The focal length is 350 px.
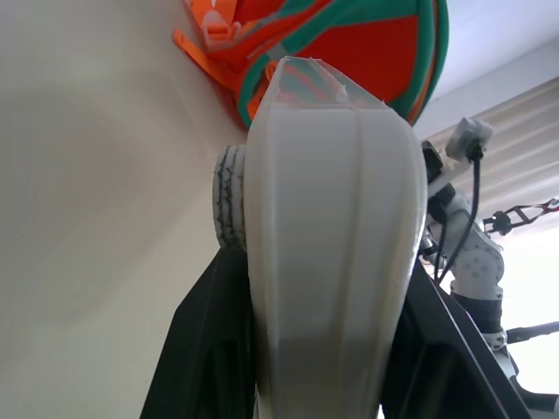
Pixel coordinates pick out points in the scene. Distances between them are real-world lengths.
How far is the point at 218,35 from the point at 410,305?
319mm

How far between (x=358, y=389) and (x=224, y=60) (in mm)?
312

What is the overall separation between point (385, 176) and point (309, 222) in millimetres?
14

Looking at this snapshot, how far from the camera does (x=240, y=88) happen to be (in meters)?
0.316

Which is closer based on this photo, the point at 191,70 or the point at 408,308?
the point at 408,308

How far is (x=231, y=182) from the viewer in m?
0.065

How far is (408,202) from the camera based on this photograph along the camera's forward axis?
53 mm

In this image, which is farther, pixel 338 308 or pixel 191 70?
pixel 191 70

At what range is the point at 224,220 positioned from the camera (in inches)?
2.58

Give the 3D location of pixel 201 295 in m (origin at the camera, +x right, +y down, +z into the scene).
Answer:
(-0.015, 0.016, 0.064)

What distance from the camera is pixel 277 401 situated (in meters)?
0.063

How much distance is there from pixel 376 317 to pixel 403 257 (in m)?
0.011

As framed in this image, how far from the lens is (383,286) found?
5.5cm

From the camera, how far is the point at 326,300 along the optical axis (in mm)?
55

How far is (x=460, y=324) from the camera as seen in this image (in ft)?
0.198

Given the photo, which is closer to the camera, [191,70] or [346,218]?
[346,218]

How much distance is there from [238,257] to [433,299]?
38mm

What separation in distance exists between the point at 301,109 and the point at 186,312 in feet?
0.134

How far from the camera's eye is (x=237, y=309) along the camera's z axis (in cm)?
5.9

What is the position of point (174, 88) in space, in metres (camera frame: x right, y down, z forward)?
(-0.077, -0.089, 0.250)

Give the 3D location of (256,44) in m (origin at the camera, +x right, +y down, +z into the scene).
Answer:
(-0.020, -0.142, 0.292)
